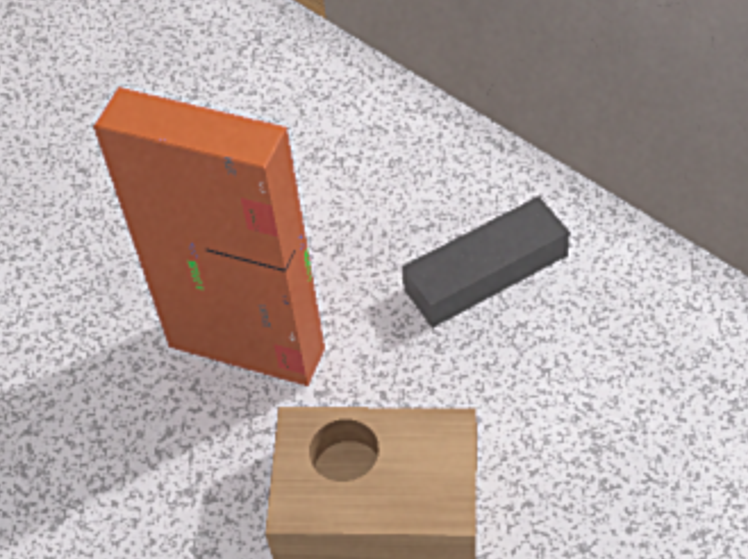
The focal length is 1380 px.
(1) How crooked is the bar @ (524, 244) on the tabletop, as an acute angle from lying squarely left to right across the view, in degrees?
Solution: 30 degrees
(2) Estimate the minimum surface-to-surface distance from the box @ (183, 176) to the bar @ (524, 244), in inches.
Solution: 2 in
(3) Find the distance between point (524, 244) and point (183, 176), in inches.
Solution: 8 in
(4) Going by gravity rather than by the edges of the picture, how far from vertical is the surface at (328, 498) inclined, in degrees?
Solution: 90 degrees
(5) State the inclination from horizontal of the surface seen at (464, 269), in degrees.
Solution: 1 degree
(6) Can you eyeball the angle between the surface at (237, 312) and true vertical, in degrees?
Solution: 0 degrees
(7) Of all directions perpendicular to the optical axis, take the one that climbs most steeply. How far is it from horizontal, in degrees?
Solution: 35 degrees
